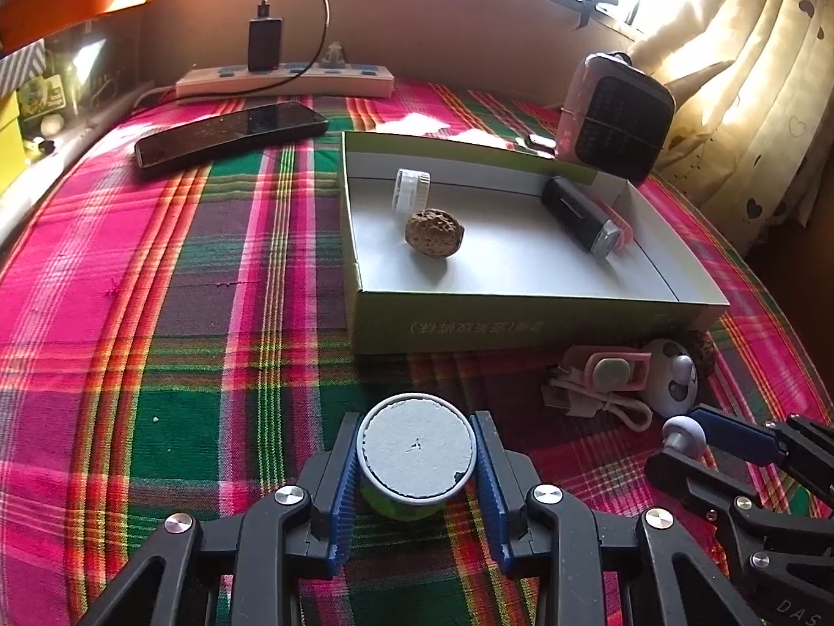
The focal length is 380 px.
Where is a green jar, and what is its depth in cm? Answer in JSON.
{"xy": [414, 454], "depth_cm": 9.7}
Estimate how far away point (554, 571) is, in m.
0.056
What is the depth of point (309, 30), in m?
0.409
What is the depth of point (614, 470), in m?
0.140
